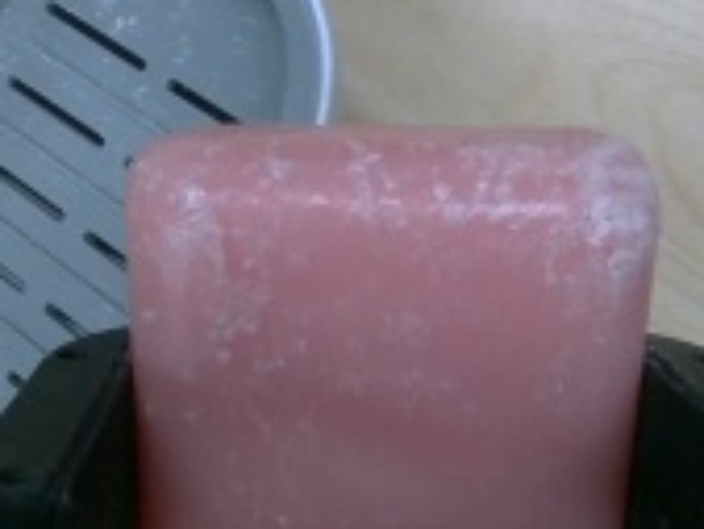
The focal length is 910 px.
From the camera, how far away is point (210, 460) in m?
0.082

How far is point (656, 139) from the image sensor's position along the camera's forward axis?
200 millimetres

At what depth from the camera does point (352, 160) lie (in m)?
0.080

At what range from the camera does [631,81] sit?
0.200 meters

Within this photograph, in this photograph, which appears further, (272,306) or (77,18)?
(77,18)

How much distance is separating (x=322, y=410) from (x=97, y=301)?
0.339 feet

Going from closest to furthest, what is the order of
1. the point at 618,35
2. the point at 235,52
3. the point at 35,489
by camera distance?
the point at 35,489 < the point at 235,52 < the point at 618,35

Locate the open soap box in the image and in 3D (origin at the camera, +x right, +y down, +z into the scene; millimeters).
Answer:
[22,235], at (-66, -6, 178)

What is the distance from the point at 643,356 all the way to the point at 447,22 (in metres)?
0.125

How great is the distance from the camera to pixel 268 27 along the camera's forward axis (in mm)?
162

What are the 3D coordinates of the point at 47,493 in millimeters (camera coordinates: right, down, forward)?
(-23, 17, 65)

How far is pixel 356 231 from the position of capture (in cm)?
7.9

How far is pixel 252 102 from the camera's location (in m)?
0.164

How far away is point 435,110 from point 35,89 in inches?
3.29

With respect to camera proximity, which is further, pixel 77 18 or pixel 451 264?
pixel 77 18

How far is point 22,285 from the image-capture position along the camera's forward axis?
0.178 m

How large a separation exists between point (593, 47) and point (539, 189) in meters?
0.131

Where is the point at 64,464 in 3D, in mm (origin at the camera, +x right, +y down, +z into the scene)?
(-23, 16, 69)
